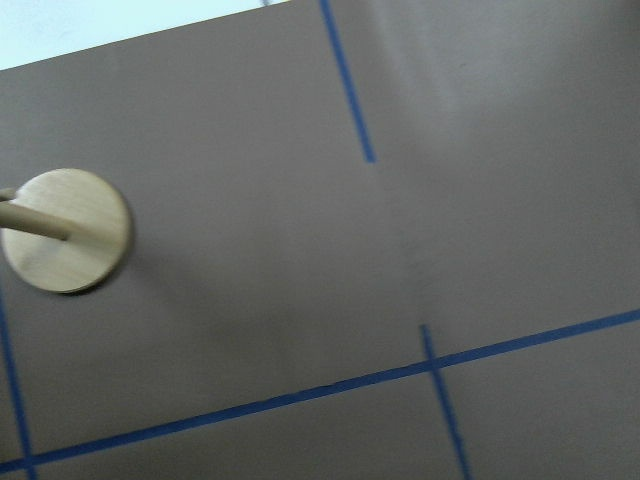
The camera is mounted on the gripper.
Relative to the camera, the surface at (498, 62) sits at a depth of 47.5 cm.
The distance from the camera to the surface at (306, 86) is 48.1 cm.
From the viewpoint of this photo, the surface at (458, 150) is 46.5 cm away.
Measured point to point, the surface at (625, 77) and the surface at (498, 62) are 12.7 cm apart.
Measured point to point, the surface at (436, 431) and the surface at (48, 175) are 45.6 cm apart.
